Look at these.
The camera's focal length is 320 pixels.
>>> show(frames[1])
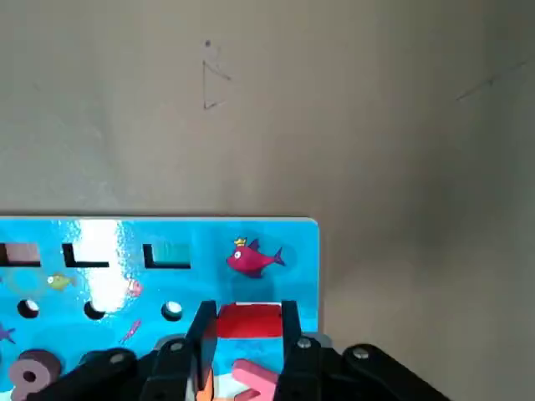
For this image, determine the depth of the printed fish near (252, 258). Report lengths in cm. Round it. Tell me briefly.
About 17 centimetres.
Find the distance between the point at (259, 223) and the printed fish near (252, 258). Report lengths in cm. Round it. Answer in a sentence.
My estimate is 2 centimetres.
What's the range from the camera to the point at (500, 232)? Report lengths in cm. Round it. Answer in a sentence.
I'd say 16 centimetres.
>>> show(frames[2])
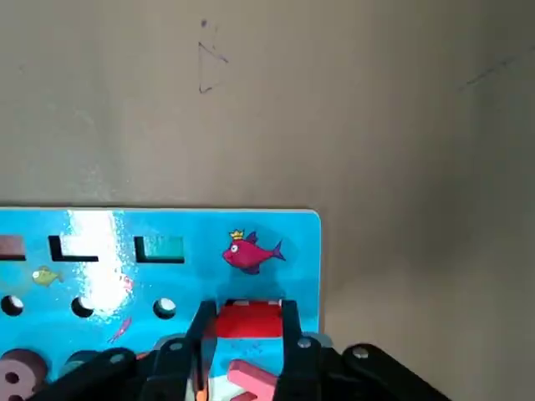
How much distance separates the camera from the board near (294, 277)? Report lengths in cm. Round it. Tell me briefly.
Close to 16 centimetres.
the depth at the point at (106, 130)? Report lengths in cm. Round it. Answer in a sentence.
That's 16 centimetres.
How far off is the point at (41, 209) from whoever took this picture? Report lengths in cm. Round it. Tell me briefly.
About 17 centimetres.
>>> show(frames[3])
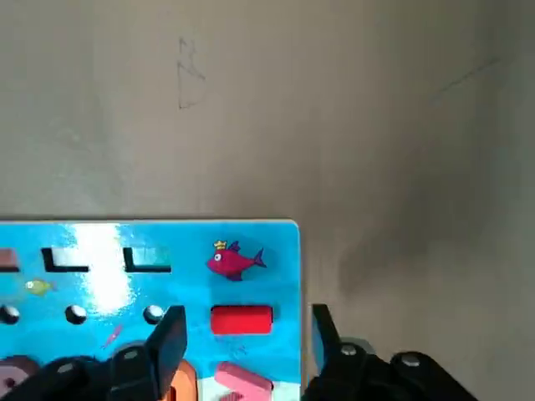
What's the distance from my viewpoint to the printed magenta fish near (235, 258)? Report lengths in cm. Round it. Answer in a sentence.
The camera is 17 centimetres from the printed magenta fish near (235, 258).
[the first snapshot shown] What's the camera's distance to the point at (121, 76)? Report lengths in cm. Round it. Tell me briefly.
Somewhere near 16 centimetres.
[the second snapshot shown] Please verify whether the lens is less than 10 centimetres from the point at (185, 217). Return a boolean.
false
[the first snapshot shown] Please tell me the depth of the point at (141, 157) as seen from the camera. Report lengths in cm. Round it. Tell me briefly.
Somewhere near 17 centimetres.
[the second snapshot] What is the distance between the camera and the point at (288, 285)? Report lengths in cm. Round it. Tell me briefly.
Approximately 17 centimetres.
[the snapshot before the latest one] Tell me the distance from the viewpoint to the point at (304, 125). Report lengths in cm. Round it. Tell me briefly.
Around 15 centimetres.
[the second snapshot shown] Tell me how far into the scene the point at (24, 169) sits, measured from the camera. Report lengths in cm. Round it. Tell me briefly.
Around 16 centimetres.
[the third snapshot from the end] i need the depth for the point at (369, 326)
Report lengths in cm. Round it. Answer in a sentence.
That's 18 centimetres.
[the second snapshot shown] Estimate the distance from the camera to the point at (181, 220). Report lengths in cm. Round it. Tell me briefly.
Estimated at 16 centimetres.
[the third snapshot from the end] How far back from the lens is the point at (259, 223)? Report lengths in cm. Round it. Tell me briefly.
Looks like 17 centimetres.
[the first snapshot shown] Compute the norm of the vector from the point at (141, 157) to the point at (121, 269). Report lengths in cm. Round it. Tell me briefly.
About 6 centimetres, straight-line.
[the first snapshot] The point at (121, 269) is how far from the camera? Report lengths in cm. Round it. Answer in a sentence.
The camera is 18 centimetres from the point at (121, 269).
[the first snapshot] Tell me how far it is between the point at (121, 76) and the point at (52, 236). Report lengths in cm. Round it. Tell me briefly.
roughly 10 centimetres
